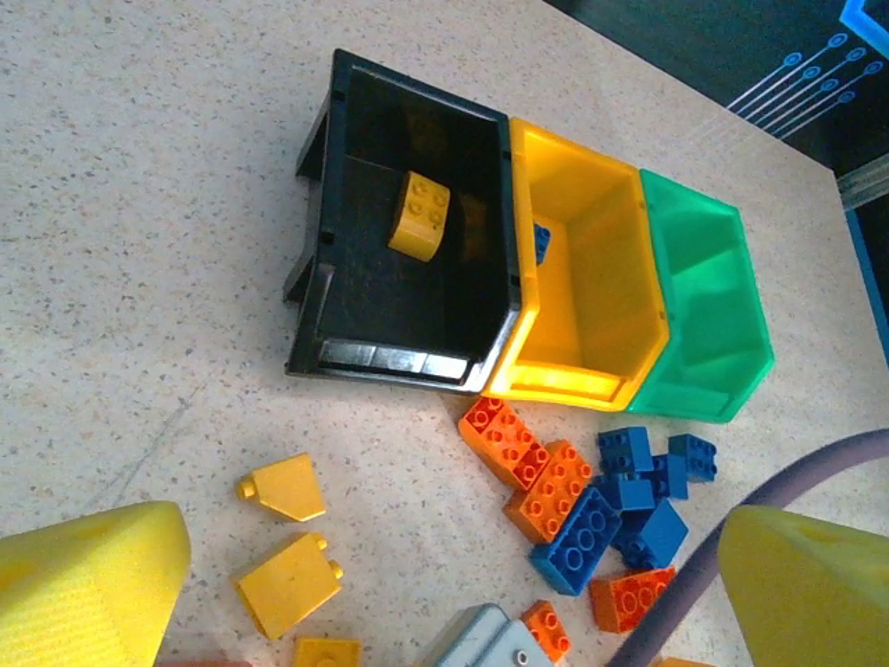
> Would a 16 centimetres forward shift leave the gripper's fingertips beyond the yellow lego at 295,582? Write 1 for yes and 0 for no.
1
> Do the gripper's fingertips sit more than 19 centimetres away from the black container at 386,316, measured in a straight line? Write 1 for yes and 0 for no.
1
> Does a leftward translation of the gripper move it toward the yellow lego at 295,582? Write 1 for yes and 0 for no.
1
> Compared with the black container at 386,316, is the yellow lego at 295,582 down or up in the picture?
down
